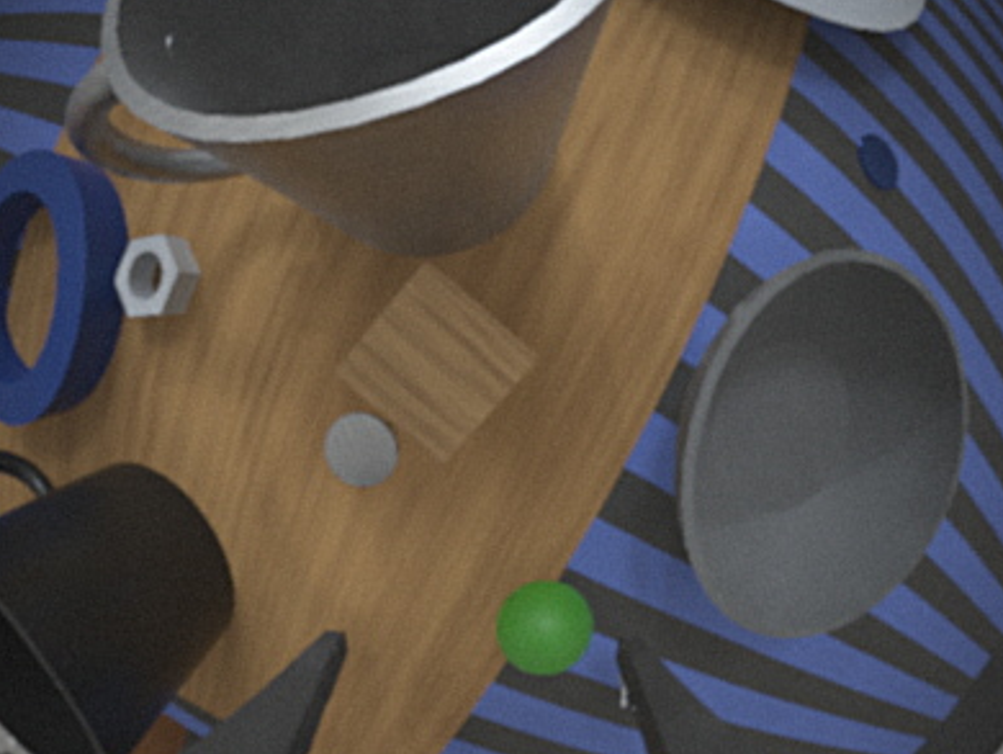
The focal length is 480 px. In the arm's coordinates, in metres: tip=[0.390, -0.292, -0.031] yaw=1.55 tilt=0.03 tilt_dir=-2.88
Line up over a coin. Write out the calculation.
Coin: pixel (361, 449)
Spot straight below the gripper: (483, 593)
Offset right in the picture ≈ -0.039 m
Offset up in the picture ≈ 0.051 m
Picture right, in the arm's axes = (cos(yaw), sin(yaw)) = (cos(1.55), sin(1.55)) = (0.021, 1.000)
Picture up, in the arm's axes = (-sin(yaw), cos(yaw)) = (-1.000, 0.021)
Move = offset right × picture right + offset up × picture up = -0.039 × (0.021, 1.000) + 0.051 × (-1.000, 0.021) = (-0.052, -0.038) m
Target = tip + move = (0.390, -0.292) + (-0.052, -0.038) = (0.338, -0.330) m
Length of the move = √((-0.052)² + (-0.038)²) = 0.064 m
Lined up before moving (within 0.02 m)? 0.064 ≥ 0.02, so no
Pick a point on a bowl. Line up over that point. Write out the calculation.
Bowl: pixel (819, 443)
Spot straight below the gripper: (483, 593)
Offset right in the picture ≈ 0.116 m
Offset up in the picture ≈ 0.057 m
Picture right, in the arm's axes = (cos(yaw), sin(yaw)) = (cos(1.55), sin(1.55)) = (0.021, 1.000)
Picture up, in the arm's axes = (-sin(yaw), cos(yaw)) = (-1.000, 0.021)
Move = offset right × picture right + offset up × picture up = 0.116 × (0.021, 1.000) + 0.057 × (-1.000, 0.021) = (-0.055, 0.117) m
Target = tip + move = (0.390, -0.292) + (-0.055, 0.117) = (0.335, -0.175) m
Length of the move = √((-0.055)² + 0.117²) = 0.129 m
Lined up before moving (within 0.02 m)? 0.129 ≥ 0.02, so no
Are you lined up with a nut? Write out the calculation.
Nut: pixel (142, 274)
Spot straight below the gripper: (483, 593)
Offset right in the picture ≈ -0.120 m
Offset up in the picture ≈ 0.111 m
Picture right, in the arm's axes = (cos(yaw), sin(yaw)) = (cos(1.55), sin(1.55)) = (0.021, 1.000)
Picture up, in the arm's axes = (-sin(yaw), cos(yaw)) = (-1.000, 0.021)
Move = offset right × picture right + offset up × picture up = -0.120 × (0.021, 1.000) + 0.111 × (-1.000, 0.021) = (-0.114, -0.118) m
Target = tip + move = (0.390, -0.292) + (-0.114, -0.118) = (0.276, -0.410) m
Length of the move = √((-0.114)² + (-0.118)²) = 0.164 m
Lined up (within 0.02 m)? 0.164 ≥ 0.02, so no
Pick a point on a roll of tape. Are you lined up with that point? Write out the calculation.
Roll of tape: pixel (78, 299)
Spot straight below the gripper: (483, 593)
Offset right in the picture ≈ -0.135 m
Offset up in the picture ≈ 0.103 m
Picture right, in the arm's axes = (cos(yaw), sin(yaw)) = (cos(1.55), sin(1.55)) = (0.021, 1.000)
Picture up, in the arm's axes = (-sin(yaw), cos(yaw)) = (-1.000, 0.021)
Move = offset right × picture right + offset up × picture up = -0.135 × (0.021, 1.000) + 0.103 × (-1.000, 0.021) = (-0.106, -0.133) m
Target = tip + move = (0.390, -0.292) + (-0.106, -0.133) = (0.284, -0.425) m
Length of the move = √((-0.106)² + (-0.133)²) = 0.170 m
Lined up (within 0.02 m)? 0.170 ≥ 0.02, so no
